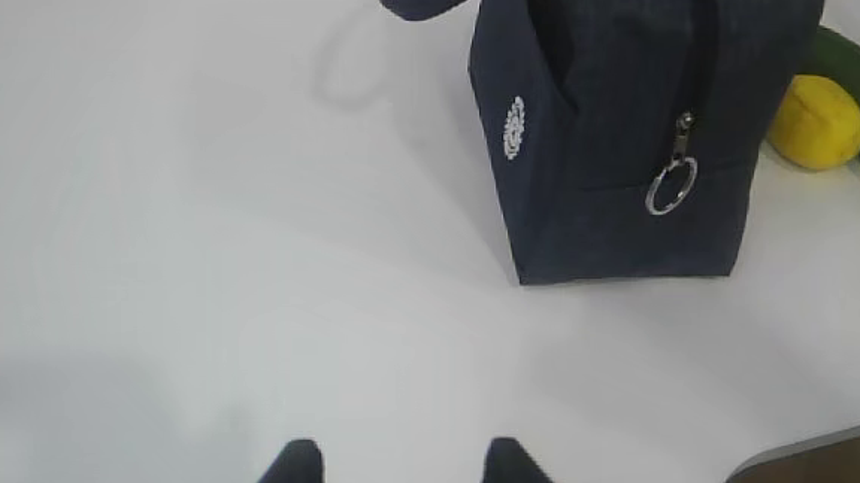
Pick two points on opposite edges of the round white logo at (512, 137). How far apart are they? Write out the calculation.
True size ≈ 3.4 cm
Endpoints: (509, 160), (518, 98)
Apparent size = √((518 - 509)² + (160 - 98)²) = 63 px
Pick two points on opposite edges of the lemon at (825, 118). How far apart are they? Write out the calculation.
True size ≈ 5.0 cm
Endpoints: (801, 166), (840, 89)
Apparent size = √((840 - 801)² + (166 - 89)²) = 86 px
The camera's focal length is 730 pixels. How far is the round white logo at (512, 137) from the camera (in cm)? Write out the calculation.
Distance from the camera = focal length · true size / apparent size = 730 · 3.4 / 63 = 39.4 cm
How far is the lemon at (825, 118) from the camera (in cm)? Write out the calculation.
Distance from the camera = focal length · true size / apparent size = 730 · 5.0 / 86 = 42.4 cm
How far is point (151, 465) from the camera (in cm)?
37.1
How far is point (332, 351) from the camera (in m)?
0.406
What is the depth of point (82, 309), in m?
0.433
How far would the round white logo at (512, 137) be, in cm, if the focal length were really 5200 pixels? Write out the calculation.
Distance from the camera = focal length · true size / apparent size = 5200 · 3.4 / 63 = 280.6 cm
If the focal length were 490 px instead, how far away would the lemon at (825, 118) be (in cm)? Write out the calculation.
Distance from the camera = focal length · true size / apparent size = 490 · 5.0 / 86 = 28.5 cm
